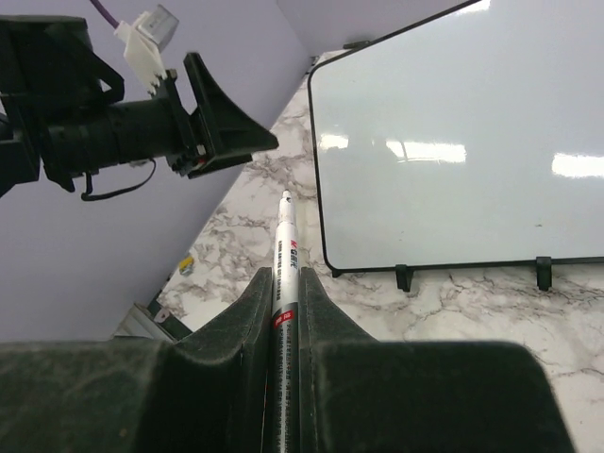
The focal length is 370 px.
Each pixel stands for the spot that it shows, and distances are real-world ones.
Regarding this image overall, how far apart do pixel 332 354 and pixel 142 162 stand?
0.372 metres

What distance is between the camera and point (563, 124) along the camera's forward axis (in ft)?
1.198

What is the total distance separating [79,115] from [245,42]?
61.7 centimetres

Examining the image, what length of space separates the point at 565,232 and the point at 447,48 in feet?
0.789

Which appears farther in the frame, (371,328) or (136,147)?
(371,328)

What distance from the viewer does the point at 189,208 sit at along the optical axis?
825mm

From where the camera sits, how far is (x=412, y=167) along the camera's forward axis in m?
0.453

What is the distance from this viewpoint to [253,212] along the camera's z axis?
28.88 inches

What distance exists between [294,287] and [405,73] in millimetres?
409

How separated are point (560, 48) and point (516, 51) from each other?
3.8cm

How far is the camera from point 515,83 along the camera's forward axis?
1.272 feet

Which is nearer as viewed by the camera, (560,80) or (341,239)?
(560,80)

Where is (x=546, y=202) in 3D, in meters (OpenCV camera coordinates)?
(0.247, -0.027, 0.374)

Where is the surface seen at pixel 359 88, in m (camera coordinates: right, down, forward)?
(0.073, -0.187, 0.492)

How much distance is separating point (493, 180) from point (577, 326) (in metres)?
0.166

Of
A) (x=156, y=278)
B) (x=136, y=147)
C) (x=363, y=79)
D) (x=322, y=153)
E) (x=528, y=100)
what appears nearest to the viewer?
(x=136, y=147)

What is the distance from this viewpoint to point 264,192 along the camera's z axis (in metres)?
0.750

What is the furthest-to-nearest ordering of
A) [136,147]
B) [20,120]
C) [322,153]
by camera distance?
[322,153] → [136,147] → [20,120]

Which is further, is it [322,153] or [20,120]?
[322,153]

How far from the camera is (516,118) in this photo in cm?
38.9

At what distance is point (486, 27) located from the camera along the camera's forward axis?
40.2 cm

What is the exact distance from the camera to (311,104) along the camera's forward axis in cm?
53.6

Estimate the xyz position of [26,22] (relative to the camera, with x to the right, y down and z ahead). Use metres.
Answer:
(-0.199, -0.148, 0.262)
